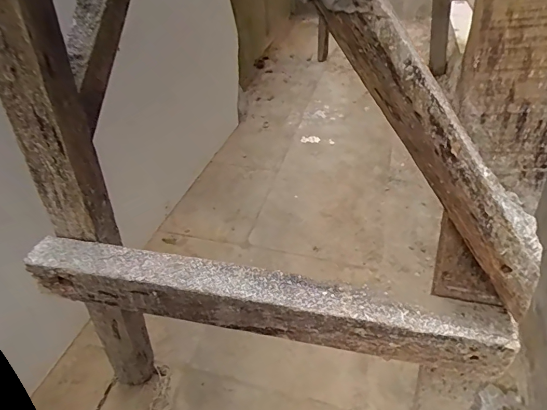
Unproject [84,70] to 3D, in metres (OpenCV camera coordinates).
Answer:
(-0.198, -0.141, 0.419)

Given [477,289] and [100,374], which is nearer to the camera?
[477,289]

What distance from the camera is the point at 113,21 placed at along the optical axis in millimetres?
447

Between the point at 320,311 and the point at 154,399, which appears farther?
the point at 154,399

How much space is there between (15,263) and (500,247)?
0.741 metres

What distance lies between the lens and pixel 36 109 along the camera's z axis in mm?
362

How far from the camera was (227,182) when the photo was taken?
1.103 meters

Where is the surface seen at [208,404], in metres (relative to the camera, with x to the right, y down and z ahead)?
(-0.106, 0.326, 0.651)

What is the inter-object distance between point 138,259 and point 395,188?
31.46 inches

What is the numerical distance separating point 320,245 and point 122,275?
555 millimetres

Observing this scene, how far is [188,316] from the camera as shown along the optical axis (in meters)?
0.436

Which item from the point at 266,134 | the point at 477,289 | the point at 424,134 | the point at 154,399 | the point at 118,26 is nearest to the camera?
the point at 424,134

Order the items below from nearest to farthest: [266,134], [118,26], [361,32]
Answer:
[361,32] → [118,26] → [266,134]

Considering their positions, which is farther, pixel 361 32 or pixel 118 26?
pixel 118 26

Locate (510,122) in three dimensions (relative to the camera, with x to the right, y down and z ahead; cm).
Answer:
(16.4, -5.7, 27.6)

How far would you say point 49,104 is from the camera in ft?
1.162

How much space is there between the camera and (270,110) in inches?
56.95

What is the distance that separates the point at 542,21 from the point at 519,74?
0.105 feet

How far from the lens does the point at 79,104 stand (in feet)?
1.300

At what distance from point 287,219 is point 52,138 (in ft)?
2.129

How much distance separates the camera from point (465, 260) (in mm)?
358

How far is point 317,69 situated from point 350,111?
425 millimetres

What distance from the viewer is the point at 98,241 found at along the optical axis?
461mm
